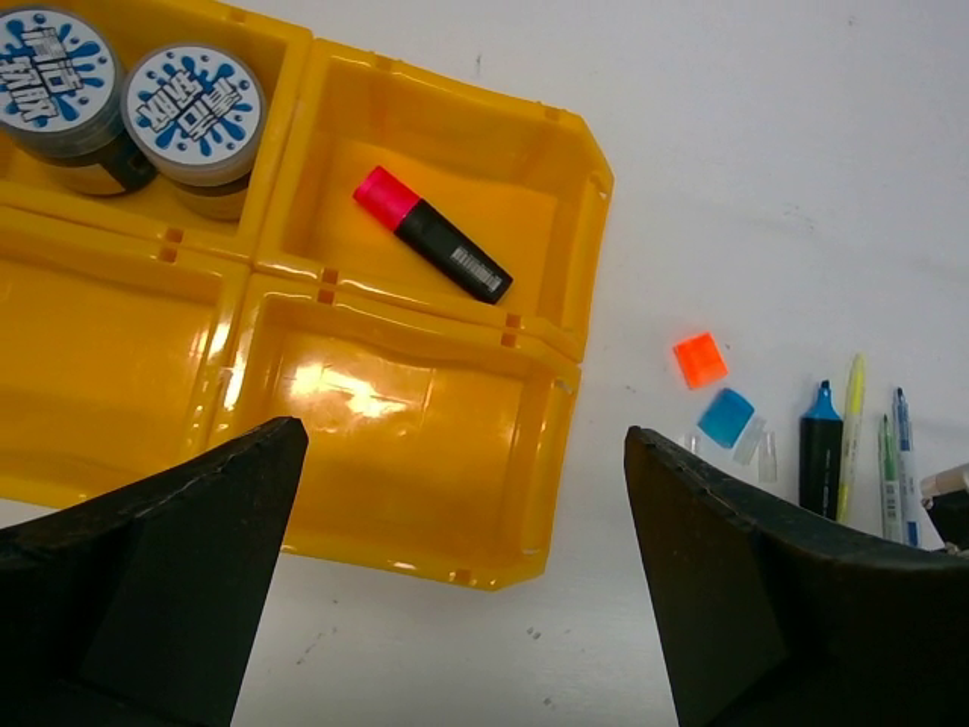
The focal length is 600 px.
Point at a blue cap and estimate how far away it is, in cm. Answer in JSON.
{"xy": [729, 412], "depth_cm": 38.5}
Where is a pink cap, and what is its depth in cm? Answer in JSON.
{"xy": [385, 197], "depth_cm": 34.3}
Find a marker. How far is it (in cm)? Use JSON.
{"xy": [822, 427], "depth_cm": 39.1}
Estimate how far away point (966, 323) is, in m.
0.440
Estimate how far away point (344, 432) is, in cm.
34.1
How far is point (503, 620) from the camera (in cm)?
34.9
